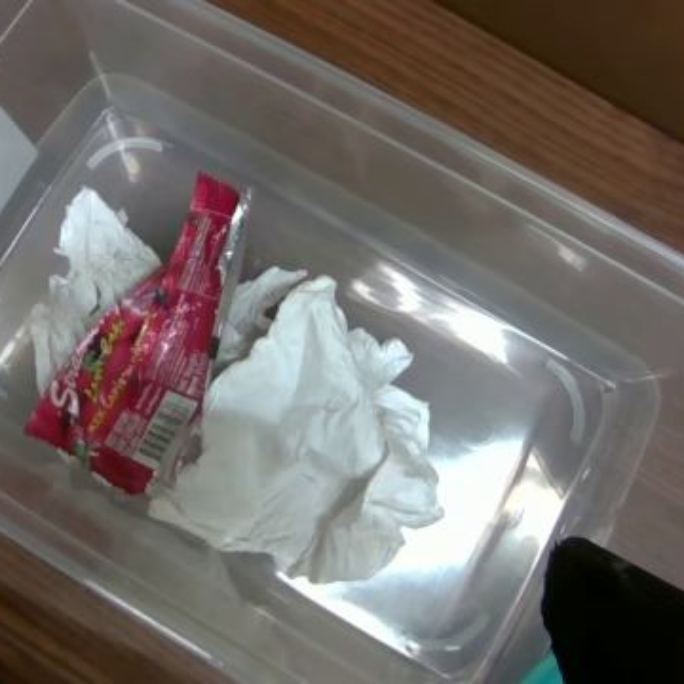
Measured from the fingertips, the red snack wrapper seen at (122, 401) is 17.8 cm away.
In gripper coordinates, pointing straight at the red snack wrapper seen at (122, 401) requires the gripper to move down.
